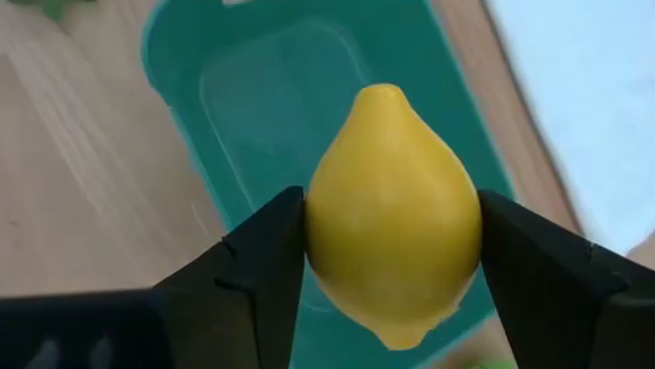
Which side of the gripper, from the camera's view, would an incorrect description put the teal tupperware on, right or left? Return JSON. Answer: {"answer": "right"}
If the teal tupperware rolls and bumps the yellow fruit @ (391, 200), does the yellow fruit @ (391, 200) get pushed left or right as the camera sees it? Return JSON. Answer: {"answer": "right"}
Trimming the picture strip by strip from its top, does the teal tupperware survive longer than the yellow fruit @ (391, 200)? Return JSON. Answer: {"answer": "no"}
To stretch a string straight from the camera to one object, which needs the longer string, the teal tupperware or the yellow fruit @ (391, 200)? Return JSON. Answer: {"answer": "the teal tupperware"}
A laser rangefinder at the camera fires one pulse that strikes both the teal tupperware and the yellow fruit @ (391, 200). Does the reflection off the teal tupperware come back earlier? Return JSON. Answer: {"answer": "no"}
